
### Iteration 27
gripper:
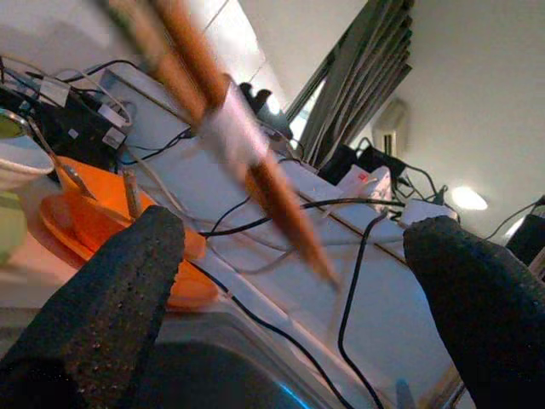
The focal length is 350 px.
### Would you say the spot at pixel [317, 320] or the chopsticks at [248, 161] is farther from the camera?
spot at pixel [317, 320]

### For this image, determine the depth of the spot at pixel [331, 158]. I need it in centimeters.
60.6


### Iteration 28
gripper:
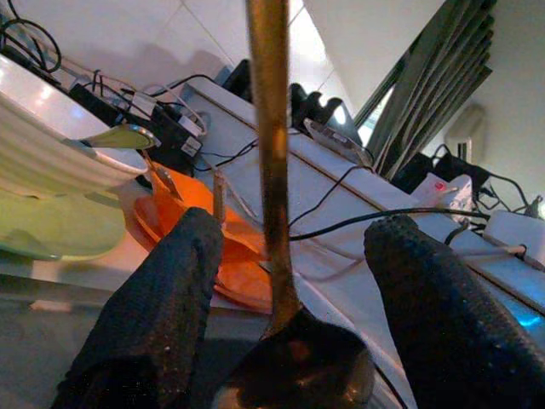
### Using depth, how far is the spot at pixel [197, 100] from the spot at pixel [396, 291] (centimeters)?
83.7

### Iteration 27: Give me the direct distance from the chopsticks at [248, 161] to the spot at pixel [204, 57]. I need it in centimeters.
3.5

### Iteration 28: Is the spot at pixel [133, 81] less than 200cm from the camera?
Yes.

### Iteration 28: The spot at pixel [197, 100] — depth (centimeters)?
84.6

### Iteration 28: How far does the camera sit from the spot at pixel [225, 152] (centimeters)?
73.4

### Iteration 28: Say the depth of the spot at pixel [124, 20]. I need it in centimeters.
71.3

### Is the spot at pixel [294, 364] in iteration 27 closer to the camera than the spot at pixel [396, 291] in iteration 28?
No.

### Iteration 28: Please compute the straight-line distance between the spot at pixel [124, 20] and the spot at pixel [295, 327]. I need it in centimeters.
80.7

